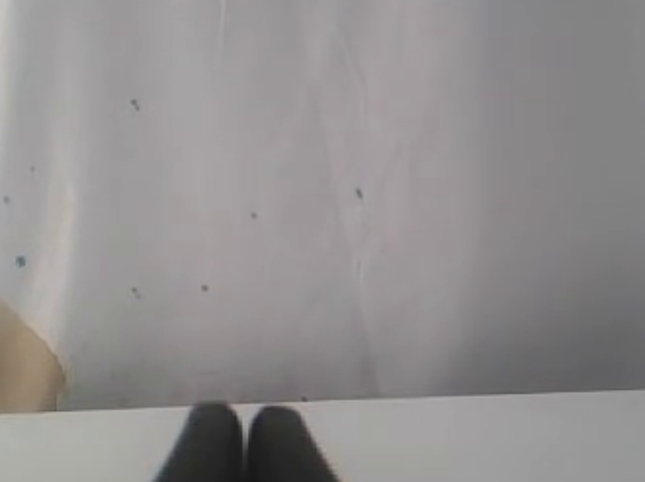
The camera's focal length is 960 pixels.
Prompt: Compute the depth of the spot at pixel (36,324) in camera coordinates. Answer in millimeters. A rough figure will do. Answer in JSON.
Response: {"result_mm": 936}

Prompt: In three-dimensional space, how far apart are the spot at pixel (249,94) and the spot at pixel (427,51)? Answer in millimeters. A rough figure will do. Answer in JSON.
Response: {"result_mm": 154}

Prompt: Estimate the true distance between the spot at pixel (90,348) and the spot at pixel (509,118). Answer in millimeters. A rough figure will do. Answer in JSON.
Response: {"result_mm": 450}

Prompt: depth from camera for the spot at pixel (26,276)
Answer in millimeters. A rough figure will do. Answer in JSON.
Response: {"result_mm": 921}

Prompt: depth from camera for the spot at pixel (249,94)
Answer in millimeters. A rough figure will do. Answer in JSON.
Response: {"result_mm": 830}

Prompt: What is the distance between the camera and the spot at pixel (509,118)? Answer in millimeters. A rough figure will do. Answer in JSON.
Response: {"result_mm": 802}

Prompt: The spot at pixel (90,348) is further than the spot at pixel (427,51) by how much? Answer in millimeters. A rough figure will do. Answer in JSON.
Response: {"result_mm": 135}

